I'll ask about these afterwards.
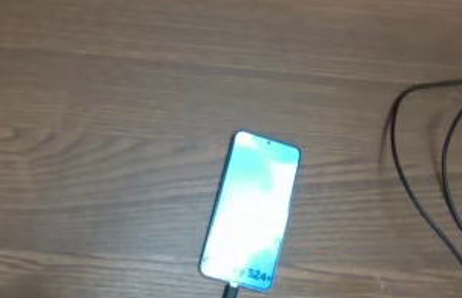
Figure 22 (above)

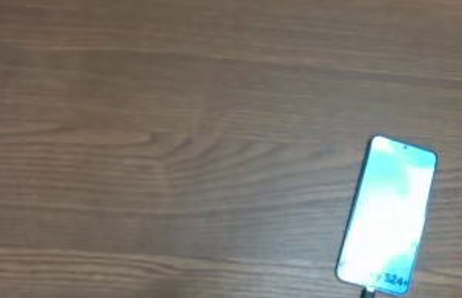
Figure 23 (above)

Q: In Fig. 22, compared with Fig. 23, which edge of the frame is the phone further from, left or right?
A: right
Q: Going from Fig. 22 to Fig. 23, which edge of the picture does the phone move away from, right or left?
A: left
